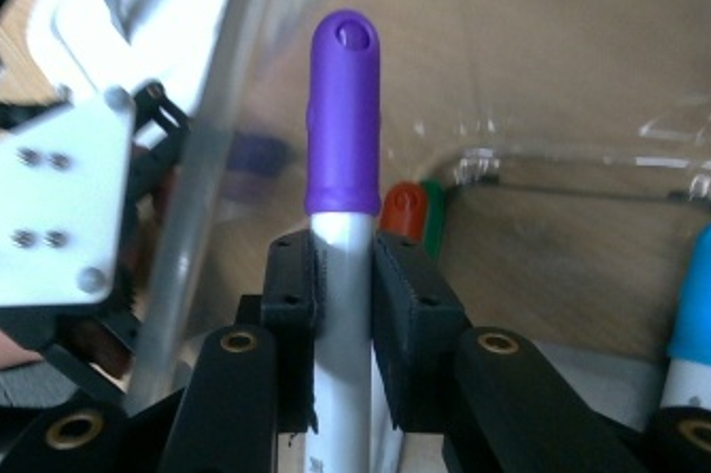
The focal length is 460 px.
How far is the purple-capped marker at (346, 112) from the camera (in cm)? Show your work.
Real size ≈ 1.5 cm
Edges: (308, 112), (378, 112)
Apparent size = 378 − 308 = 70 px
Distance = focal length × real size / apparent size = 460 × 1.5 / 70 = 9.9 cm
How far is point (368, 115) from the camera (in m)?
0.099
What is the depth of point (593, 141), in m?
0.180
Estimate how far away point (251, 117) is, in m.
0.245
